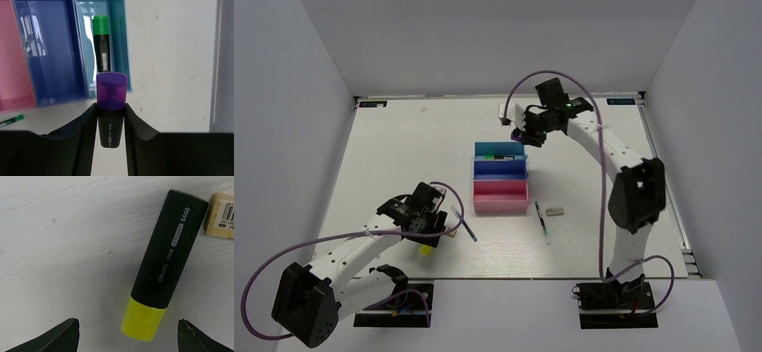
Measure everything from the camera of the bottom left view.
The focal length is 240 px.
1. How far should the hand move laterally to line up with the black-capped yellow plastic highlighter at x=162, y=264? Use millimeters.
22 mm to the right
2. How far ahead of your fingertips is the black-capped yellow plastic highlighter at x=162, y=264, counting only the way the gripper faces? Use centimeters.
3.0 cm
